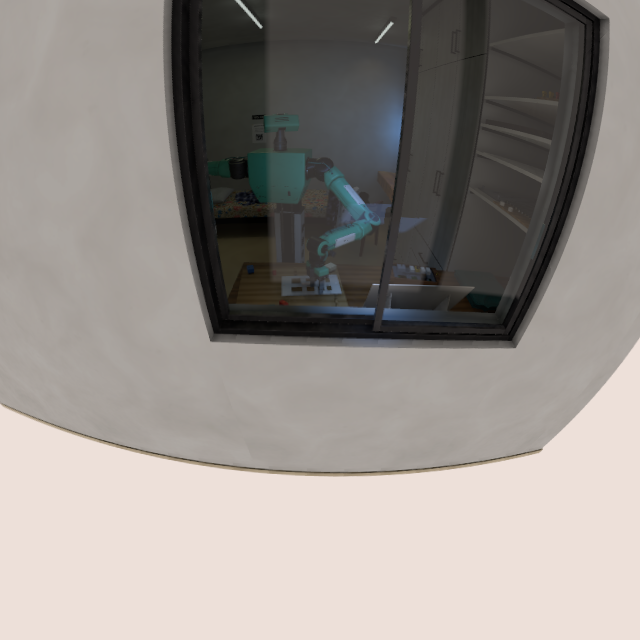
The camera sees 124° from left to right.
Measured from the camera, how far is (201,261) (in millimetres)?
713

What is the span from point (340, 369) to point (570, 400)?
4.232ft

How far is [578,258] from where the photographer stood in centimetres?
62.3

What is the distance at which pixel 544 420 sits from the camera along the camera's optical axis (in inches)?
48.35

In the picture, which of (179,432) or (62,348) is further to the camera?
(179,432)

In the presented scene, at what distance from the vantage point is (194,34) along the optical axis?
0.378 metres

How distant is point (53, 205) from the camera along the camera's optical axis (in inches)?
21.14

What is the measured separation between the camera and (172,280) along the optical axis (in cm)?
70.9

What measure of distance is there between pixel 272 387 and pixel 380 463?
84.0 cm

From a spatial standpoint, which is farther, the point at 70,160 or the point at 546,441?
the point at 546,441

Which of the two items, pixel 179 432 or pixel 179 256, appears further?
pixel 179 432

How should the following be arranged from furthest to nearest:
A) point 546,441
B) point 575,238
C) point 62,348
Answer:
point 546,441 → point 62,348 → point 575,238

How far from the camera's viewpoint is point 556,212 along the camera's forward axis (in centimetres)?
58.6

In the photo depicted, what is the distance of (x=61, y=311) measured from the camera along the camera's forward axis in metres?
0.780

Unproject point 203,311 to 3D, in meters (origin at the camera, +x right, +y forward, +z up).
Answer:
(-0.327, 0.788, 0.024)

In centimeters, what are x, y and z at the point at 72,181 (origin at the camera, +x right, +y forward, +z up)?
(-62.7, 50.5, 35.1)

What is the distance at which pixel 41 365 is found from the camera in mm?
1007

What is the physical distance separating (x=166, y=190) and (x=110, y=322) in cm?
52.5

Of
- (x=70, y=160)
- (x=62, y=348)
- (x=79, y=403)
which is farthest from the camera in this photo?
(x=79, y=403)

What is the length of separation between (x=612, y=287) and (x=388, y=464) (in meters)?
1.346

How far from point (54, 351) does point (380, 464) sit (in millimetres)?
1696

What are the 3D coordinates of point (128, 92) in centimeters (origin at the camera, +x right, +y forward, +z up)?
(-40.1, 39.6, 47.6)

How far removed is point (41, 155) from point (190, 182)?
0.473 m
